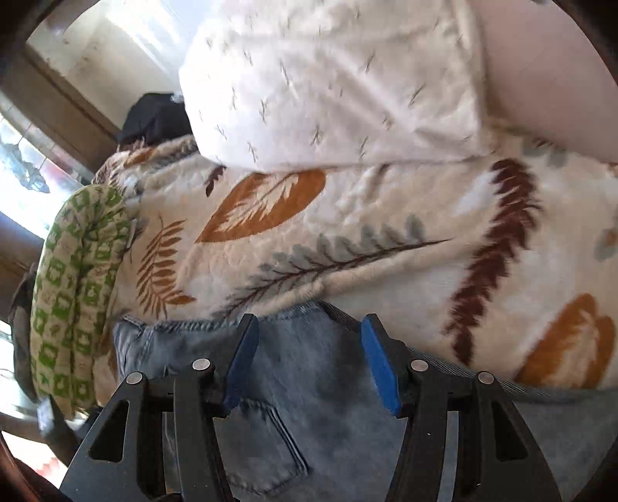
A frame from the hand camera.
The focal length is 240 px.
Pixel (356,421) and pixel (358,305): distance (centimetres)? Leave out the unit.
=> 8.6
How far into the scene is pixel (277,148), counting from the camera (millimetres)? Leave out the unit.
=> 227
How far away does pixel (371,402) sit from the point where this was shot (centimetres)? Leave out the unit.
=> 12.7
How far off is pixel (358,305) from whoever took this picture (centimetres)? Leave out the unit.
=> 17.4
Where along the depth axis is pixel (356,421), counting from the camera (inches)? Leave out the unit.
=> 4.9
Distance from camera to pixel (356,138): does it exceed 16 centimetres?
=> yep
